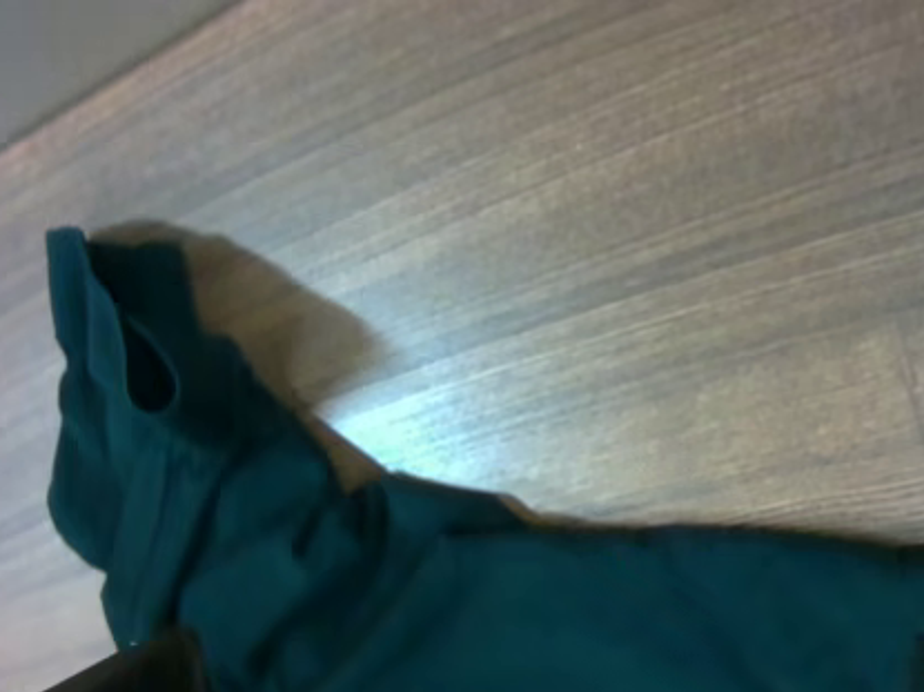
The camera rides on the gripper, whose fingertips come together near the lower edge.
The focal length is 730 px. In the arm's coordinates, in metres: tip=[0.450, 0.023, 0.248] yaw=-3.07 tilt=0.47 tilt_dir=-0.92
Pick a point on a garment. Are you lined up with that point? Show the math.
Garment: at (466, 653)
Spot straight below the gripper: (717, 450)
Error right in the image ≈ -0.127 m
Error up in the image ≈ -0.111 m
Image right, in the arm's axes = (cos(yaw), sin(yaw)) = (cos(-3.07), sin(-3.07)) = (-0.997, -0.072)
Image up, in the arm's axes = (-sin(yaw), cos(yaw)) = (0.072, -0.997)
Move = error right × image right + error up × image up = -0.127 × (-0.997, -0.072) + (-0.111) × (0.072, -0.997) = (0.119, 0.120) m
Goal = tip + move = (0.450, 0.023) + (0.119, 0.120) = (0.569, 0.143) m
Distance to move = √(0.119² + 0.120²) = 0.169 m
Lined up (within 0.02 m)? 0.169 ≥ 0.02, so no
